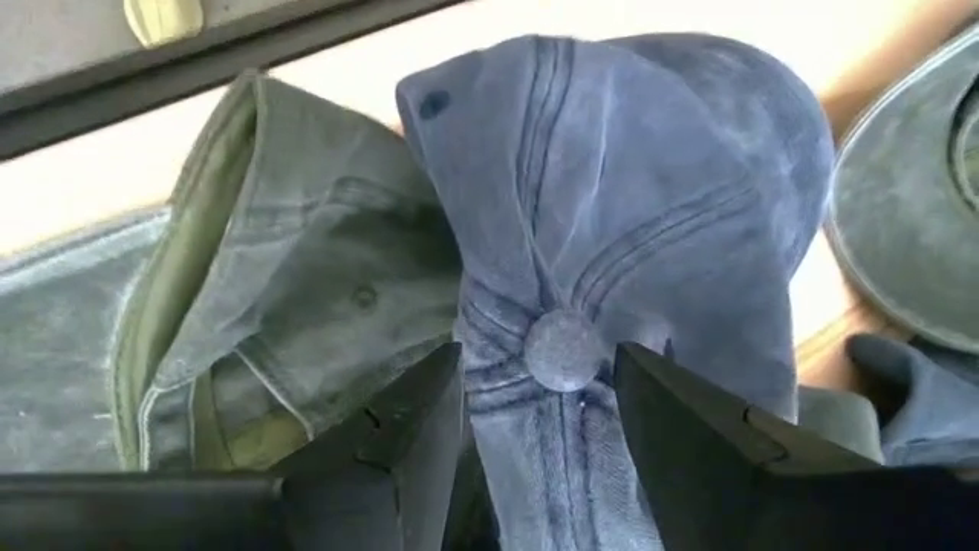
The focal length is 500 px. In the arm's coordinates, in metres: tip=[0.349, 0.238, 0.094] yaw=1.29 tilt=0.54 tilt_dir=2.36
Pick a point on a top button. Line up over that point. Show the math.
Top button: pixel (563, 351)
Where the gripper would land: (530, 358)
Error right in the image ≈ 0.008 m
Error up in the image ≈ 0.001 m
Image right, in the arm's axes = (cos(yaw), sin(yaw)) = (cos(1.29), sin(1.29)) = (0.277, 0.961)
Image up, in the arm's axes = (-sin(yaw), cos(yaw)) = (-0.961, 0.277)
Move = error right × image right + error up × image up = 0.008 × (0.277, 0.961) + 0.001 × (-0.961, 0.277) = (0.001, 0.008) m
Target = tip + move = (0.349, 0.238) + (0.001, 0.008) = (0.350, 0.246) m
Distance to move = √(0.001² + 0.008²) = 0.008 m
Lined up before the move (within 0.02 m)? 0.008 < 0.02, so yes
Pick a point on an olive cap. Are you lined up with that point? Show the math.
Olive cap: pixel (276, 306)
Where the gripper would land: (530, 358)
Error right in the image ≈ -0.067 m
Error up in the image ≈ 0.014 m
Image right, in the arm's axes = (cos(yaw), sin(yaw)) = (cos(1.29), sin(1.29)) = (0.277, 0.961)
Image up, in the arm's axes = (-sin(yaw), cos(yaw)) = (-0.961, 0.277)
Move = error right × image right + error up × image up = -0.067 × (0.277, 0.961) + 0.014 × (-0.961, 0.277) = (-0.032, -0.061) m
Target = tip + move = (0.349, 0.238) + (-0.032, -0.061) = (0.317, 0.177) m
Distance to move = √((-0.032)² + (-0.061)²) = 0.069 m
Lined up (within 0.02 m)? 0.069 ≥ 0.02, so no
